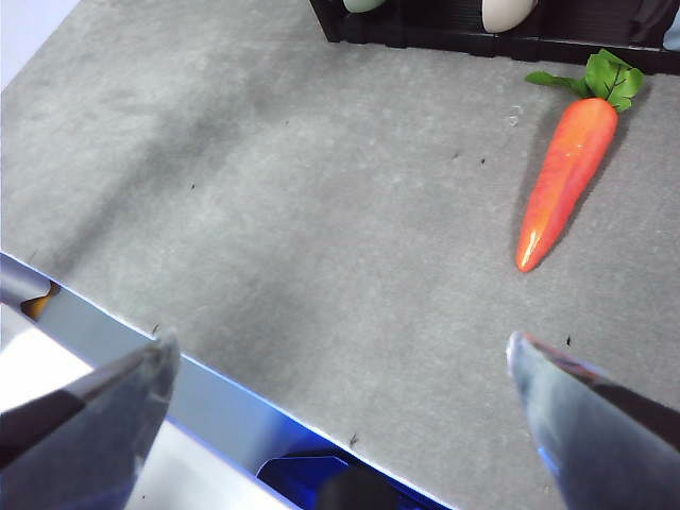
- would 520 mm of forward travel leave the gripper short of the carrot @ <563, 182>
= Nope.
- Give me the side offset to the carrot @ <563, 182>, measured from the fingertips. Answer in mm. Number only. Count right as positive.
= 154
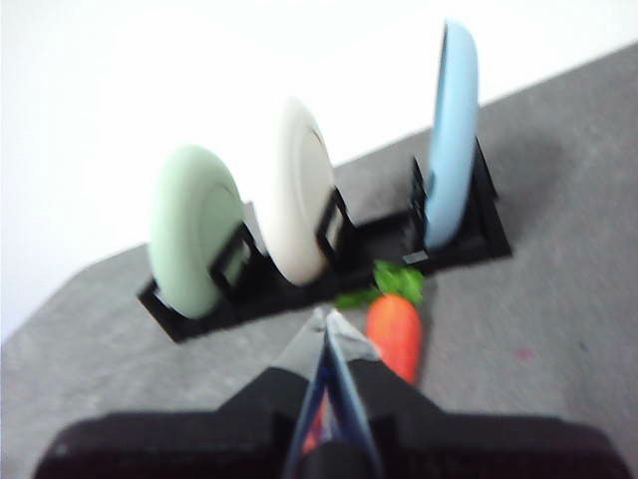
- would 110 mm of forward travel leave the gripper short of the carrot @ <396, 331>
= Yep.
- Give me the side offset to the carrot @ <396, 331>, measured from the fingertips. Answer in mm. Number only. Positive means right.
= 53
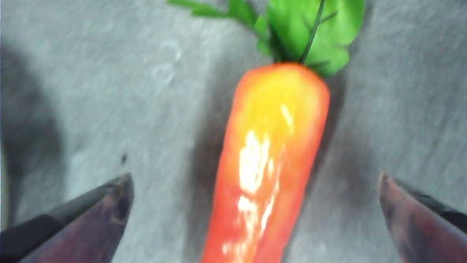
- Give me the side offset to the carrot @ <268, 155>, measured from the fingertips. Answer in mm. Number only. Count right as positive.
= 4
